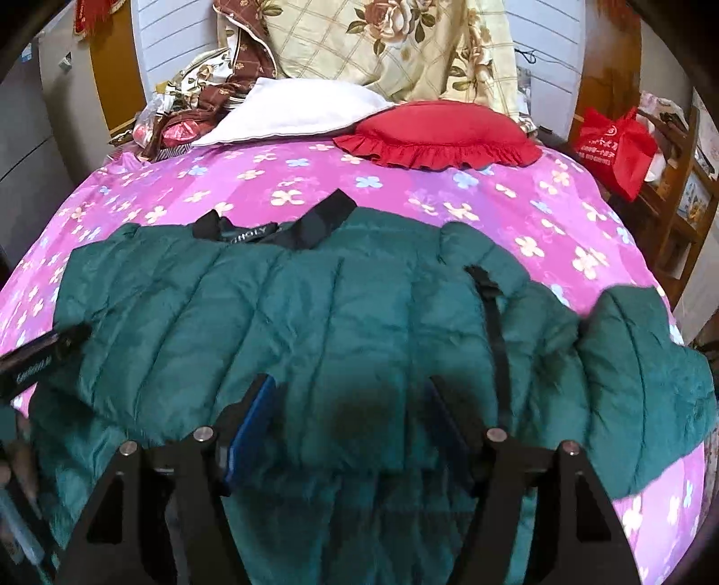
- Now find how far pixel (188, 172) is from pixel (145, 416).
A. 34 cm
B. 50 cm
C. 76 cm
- B
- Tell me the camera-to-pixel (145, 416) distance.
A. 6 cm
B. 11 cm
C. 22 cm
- B
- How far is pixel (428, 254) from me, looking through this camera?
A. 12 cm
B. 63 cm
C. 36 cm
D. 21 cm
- D
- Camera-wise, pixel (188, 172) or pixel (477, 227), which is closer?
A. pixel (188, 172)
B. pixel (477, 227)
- B
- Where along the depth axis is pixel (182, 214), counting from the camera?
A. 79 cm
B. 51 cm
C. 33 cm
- C
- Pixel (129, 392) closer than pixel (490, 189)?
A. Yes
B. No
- A
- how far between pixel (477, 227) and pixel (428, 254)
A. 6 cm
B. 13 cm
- B
